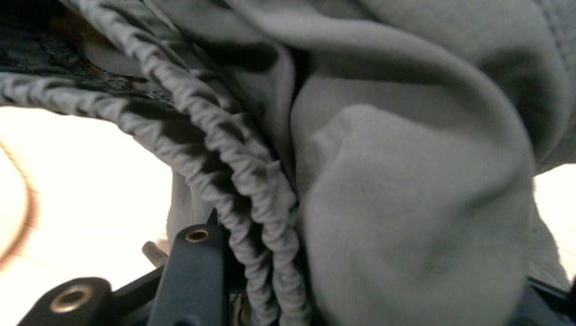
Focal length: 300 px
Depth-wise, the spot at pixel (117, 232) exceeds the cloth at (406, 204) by 8.5 cm.
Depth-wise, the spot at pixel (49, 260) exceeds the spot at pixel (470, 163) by 8.6 cm.
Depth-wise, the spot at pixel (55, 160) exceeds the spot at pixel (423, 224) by 10.3 cm.
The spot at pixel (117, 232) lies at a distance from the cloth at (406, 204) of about 13.6 cm.
